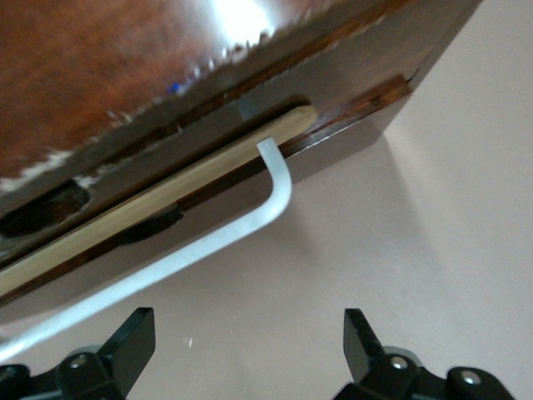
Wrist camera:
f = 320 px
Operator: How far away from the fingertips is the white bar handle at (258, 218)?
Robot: 2.6 inches
